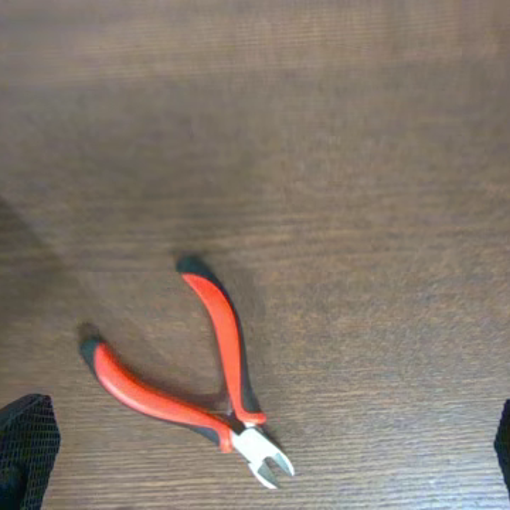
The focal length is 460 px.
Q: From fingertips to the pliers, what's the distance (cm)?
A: 11.9 centimetres
